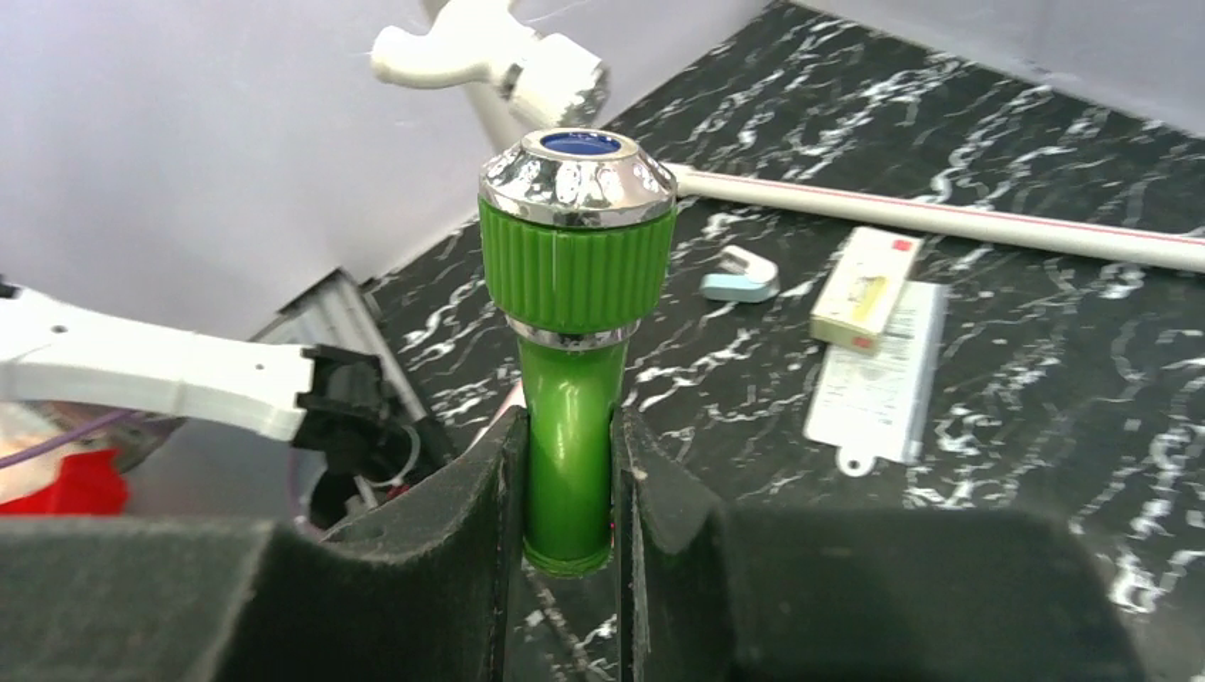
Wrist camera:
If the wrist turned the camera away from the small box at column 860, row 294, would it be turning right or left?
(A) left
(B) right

A

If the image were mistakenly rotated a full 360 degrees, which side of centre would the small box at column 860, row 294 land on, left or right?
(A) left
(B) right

B

